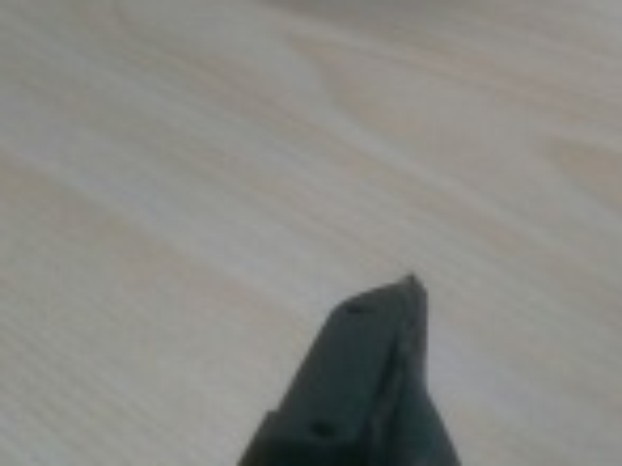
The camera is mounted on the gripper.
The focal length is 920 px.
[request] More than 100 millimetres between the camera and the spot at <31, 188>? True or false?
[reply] true
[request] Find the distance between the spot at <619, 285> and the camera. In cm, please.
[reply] 16.5
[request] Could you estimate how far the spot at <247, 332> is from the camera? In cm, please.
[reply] 18.2
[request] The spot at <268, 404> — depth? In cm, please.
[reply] 16.8
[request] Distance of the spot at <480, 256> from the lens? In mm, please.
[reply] 180
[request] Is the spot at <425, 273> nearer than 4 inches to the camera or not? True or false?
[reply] false
